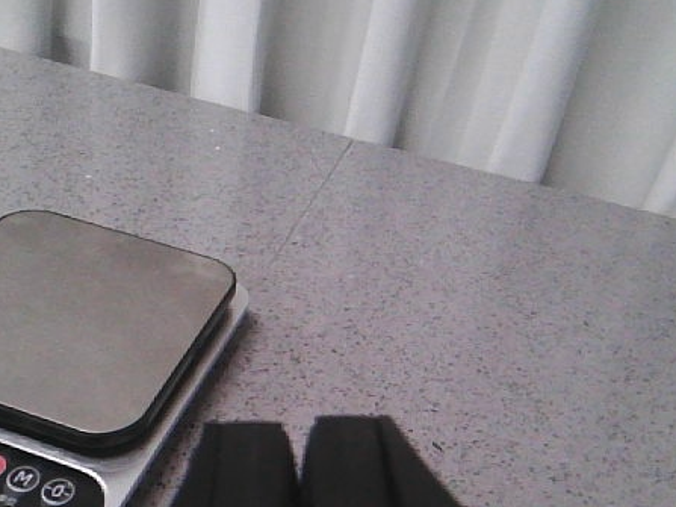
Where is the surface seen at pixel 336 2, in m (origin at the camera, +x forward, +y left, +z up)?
(0.669, 0.002, 0.222)

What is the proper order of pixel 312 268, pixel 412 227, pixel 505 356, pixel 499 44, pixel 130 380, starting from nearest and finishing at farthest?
1. pixel 130 380
2. pixel 505 356
3. pixel 312 268
4. pixel 412 227
5. pixel 499 44

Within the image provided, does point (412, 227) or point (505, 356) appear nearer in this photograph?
point (505, 356)

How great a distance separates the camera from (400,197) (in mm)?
598

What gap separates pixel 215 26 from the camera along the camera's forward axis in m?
0.676

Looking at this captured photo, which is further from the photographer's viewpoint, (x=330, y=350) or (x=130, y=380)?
(x=330, y=350)

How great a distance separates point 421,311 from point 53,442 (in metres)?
0.245

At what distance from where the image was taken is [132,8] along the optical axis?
691 millimetres

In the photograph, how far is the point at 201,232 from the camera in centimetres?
49.6

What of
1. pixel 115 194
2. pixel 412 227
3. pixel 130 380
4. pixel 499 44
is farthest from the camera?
pixel 499 44

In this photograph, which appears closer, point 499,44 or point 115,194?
point 115,194

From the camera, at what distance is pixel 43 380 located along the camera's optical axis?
0.985 feet

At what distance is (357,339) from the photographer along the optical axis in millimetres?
427

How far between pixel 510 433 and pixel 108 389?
203 millimetres

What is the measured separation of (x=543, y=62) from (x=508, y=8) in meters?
0.056

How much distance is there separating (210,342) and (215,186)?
0.703ft

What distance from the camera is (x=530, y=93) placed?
25.33 inches

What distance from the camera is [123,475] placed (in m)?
0.286

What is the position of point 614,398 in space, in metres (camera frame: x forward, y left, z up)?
(0.426, -0.152, -0.081)

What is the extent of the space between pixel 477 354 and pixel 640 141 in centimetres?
33.0

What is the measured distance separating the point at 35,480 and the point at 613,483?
0.868 feet

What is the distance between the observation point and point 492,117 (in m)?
0.678

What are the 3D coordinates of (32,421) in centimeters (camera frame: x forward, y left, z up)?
(28.5, 12.0, -6.6)
